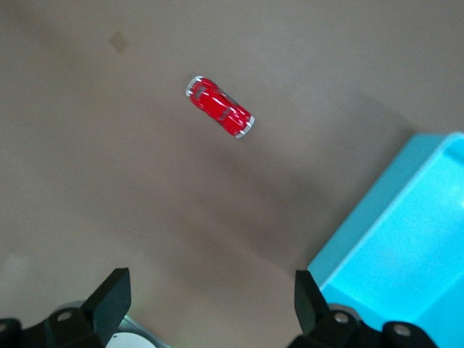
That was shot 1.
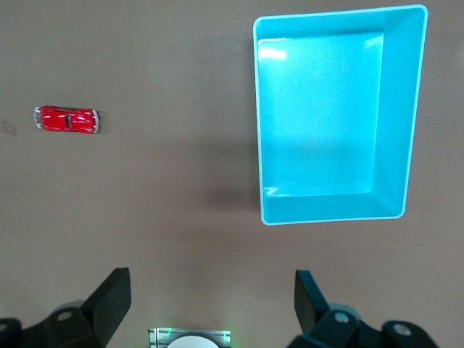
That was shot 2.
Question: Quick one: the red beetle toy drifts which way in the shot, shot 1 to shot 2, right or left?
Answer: left

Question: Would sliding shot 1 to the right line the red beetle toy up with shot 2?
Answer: no

